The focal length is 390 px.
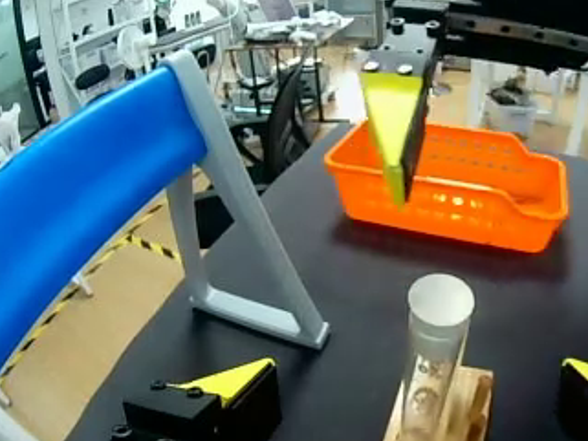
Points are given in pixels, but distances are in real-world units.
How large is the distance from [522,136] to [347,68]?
216.3 centimetres

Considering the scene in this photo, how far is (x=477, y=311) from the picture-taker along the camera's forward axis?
1.159 feet

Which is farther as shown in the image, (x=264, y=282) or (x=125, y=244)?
(x=125, y=244)

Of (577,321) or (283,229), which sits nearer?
(577,321)

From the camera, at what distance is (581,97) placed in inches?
51.28

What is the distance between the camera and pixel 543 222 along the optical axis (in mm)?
358

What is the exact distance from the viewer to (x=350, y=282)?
0.425 metres

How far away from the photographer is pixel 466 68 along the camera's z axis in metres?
3.429

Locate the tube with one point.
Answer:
(435, 332)

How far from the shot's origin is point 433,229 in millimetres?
452

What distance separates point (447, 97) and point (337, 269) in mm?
2811

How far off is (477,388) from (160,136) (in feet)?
0.994

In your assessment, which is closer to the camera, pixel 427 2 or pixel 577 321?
pixel 427 2

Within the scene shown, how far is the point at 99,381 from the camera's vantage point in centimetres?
131.4

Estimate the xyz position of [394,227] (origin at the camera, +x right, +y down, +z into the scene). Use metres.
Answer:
(0.128, 0.009, 0.483)

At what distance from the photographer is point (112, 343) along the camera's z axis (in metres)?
1.458

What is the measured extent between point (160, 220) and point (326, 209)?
1.769 m

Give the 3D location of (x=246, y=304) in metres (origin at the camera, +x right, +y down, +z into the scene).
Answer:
(-0.053, 0.088, 0.407)
